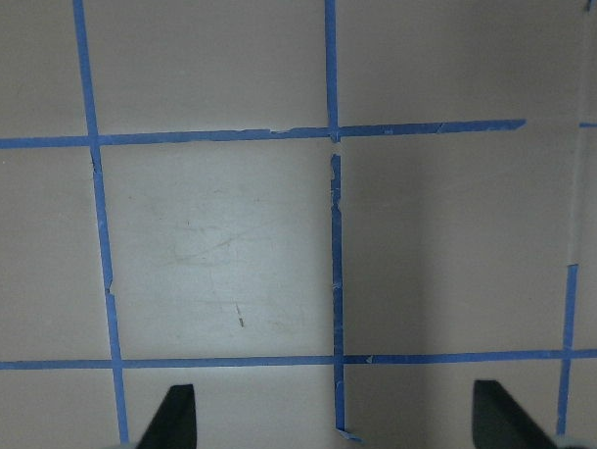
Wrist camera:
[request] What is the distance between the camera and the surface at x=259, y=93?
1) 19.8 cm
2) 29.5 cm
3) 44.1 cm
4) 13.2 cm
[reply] 3)
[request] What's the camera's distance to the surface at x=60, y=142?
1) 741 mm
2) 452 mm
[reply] 2)
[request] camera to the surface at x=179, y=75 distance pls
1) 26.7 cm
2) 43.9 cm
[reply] 2)
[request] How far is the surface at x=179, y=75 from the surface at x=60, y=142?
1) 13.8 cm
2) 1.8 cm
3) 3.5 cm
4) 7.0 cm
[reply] 1)
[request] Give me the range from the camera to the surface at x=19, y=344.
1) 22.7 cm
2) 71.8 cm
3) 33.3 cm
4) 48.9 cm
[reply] 4)
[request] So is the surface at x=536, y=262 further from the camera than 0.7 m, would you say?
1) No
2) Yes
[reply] 1)
